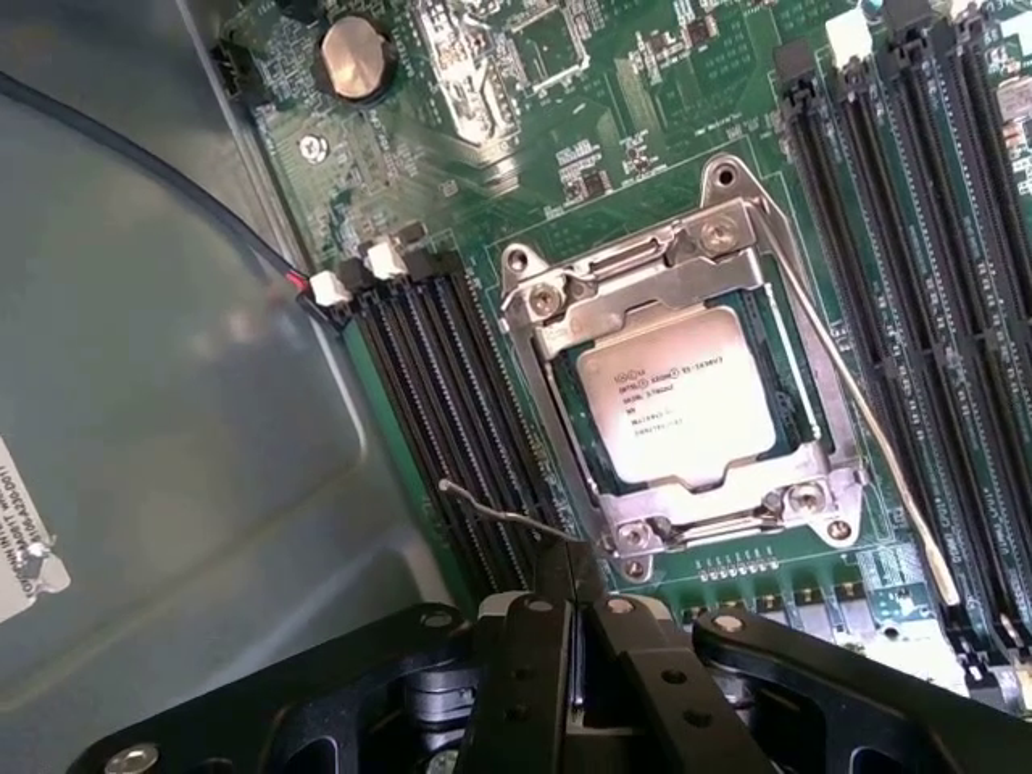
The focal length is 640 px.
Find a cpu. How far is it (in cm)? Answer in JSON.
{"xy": [686, 394], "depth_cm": 16.2}
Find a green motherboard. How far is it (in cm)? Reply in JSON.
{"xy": [484, 115], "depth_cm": 16.8}
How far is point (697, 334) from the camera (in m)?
0.16
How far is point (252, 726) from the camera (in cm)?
7.8
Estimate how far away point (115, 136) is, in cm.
14.6
